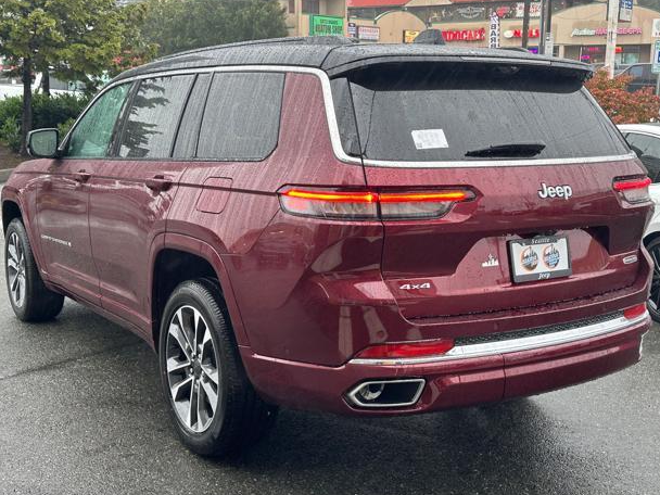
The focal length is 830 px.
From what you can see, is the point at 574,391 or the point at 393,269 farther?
the point at 574,391

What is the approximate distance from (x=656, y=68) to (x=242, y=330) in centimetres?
1781

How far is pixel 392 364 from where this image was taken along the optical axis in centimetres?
311

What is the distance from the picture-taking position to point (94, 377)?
5106 mm

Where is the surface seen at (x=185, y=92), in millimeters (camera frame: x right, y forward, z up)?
(-746, 4266, 796)

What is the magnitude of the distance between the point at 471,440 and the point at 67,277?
9.25 feet

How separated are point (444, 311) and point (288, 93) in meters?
1.13

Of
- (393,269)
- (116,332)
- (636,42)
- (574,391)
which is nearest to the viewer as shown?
(393,269)

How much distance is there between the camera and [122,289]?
465cm

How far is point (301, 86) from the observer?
11.3 ft

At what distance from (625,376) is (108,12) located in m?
17.4

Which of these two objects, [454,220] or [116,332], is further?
[116,332]

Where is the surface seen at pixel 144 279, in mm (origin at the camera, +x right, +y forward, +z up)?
(-962, 4312, -166)

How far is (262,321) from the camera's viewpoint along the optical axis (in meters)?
3.38

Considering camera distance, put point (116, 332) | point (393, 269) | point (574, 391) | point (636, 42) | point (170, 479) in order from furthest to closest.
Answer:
point (636, 42) > point (116, 332) > point (574, 391) > point (170, 479) > point (393, 269)

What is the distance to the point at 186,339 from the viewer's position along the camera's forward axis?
156 inches

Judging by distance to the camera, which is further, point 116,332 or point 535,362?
point 116,332

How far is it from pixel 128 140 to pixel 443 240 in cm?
228

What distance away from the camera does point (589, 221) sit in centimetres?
350

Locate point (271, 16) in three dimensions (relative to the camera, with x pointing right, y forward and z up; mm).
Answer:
(-4056, 57890, 16109)

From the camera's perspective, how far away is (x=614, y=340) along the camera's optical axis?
357 cm

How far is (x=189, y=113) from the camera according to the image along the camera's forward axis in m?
4.17

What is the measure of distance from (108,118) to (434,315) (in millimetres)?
2796
